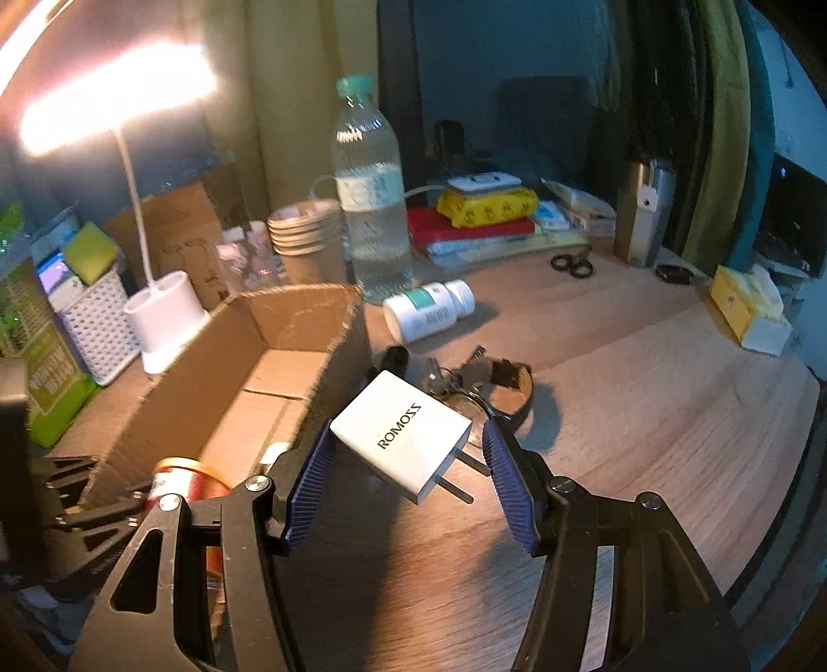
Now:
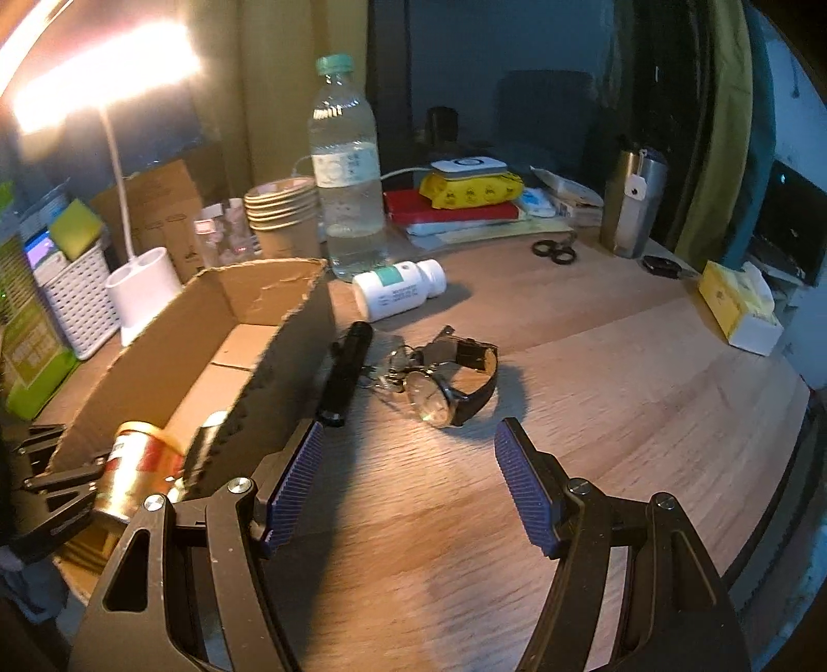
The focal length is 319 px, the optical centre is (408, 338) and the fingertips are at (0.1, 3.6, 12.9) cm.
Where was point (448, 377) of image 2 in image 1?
[486, 398]
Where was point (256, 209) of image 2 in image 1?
[281, 233]
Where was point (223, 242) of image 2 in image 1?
[248, 266]
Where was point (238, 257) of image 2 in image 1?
[262, 280]
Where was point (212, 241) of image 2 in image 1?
[236, 266]
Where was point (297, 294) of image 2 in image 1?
[335, 321]
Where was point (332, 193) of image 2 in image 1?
[358, 216]
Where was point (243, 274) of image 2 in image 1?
[274, 301]
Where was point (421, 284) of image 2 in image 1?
[452, 306]
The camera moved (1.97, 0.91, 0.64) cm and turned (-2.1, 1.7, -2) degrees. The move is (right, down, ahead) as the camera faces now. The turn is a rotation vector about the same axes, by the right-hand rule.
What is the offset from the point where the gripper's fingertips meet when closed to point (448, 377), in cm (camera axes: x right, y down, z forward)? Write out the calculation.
Same point in image 1: (486, 398)
Lens distortion: small
Without the rotation = (486, 398) rotated by (2.1, -1.7, 2) degrees = (474, 388)
Parallax in x = 474 − 448 = 26 px
Pixels from centre = 474 − 408 = 66 px
Depth = (focal length × move right − pixels from centre × move ahead) ÷ parallax = (319 × 1.97 − 66 × 0.64) ÷ 26 = (628.43 − 42.24) ÷ 26 = 586.19 ÷ 26 = 22.5 cm
Right of the camera = (x − centre x) × depth ÷ focal length = (448 − 408) × 22.5 ÷ 319 = 2.8 cm
Down from the camera = (y − centre y) × depth ÷ focal length = (377 − 338) × 22.5 ÷ 319 = 2.8 cm
From the fingertips = (right, down, depth) − fingertips = (2.8, 2.8, 22.5) − (0.1, 3.6, 12.9) = (2.7, -0.8, 9.6) cm
Between the fingers? no
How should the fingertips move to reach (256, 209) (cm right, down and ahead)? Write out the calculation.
Same point in image 1: (281, 233)
Lens distortion: too large to triangulate
Depth by eye ≈ 25.3 cm
Right of the camera ≈ -14.0 cm
Down from the camera ≈ -11.9 cm
From the fingertips = (right, down, depth) − fingertips = (-14.0, -11.9, 25.3) − (0.1, 3.6, 12.9) = (-14.1, -15.5, 12.4) cm
Between the fingers? no
